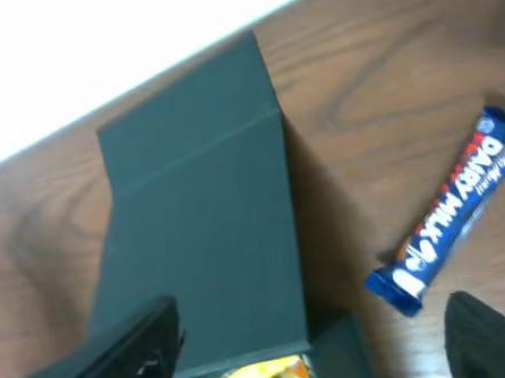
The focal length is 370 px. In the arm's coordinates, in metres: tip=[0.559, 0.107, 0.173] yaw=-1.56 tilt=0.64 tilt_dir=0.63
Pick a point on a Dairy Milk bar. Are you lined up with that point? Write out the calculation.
Dairy Milk bar: at (458, 213)
Going straight down, the gripper lands at: (404, 260)
Offset right in the image ≈ 0.033 m
Offset up in the image ≈ 0.031 m
Image right, in the arm's axes = (cos(yaw), sin(yaw)) = (cos(-1.56), sin(-1.56)) = (0.011, -1.000)
Image up, in the arm's axes = (-sin(yaw), cos(yaw)) = (1.000, 0.011)
Move = offset right * image right + offset up * image up = 0.033 * (0.011, -1.000) + 0.031 * (1.000, 0.011) = (0.031, -0.033) m
Goal = tip + move = (0.559, 0.107) + (0.031, -0.033) = (0.590, 0.074) m
Distance to move = sqrt(0.031^2 + (-0.033)^2) = 0.045 m
Lined up (within 0.02 m)? 0.045 >= 0.02, so no
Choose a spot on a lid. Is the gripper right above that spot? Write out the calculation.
Lid: at (198, 189)
Going straight down, the gripper lands at: (404, 260)
Offset right in the image ≈ -0.175 m
Offset up in the image ≈ 0.052 m
Image right, in the arm's axes = (cos(yaw), sin(yaw)) = (cos(-1.56), sin(-1.56)) = (0.011, -1.000)
Image up, in the arm's axes = (-sin(yaw), cos(yaw)) = (1.000, 0.011)
Move = offset right * image right + offset up * image up = -0.175 * (0.011, -1.000) + 0.052 * (1.000, 0.011) = (0.050, 0.176) m
Goal = tip + move = (0.559, 0.107) + (0.050, 0.176) = (0.609, 0.283) m
Distance to move = sqrt(0.050^2 + 0.176^2) = 0.183 m
Lined up (within 0.02 m)? 0.183 >= 0.02, so no
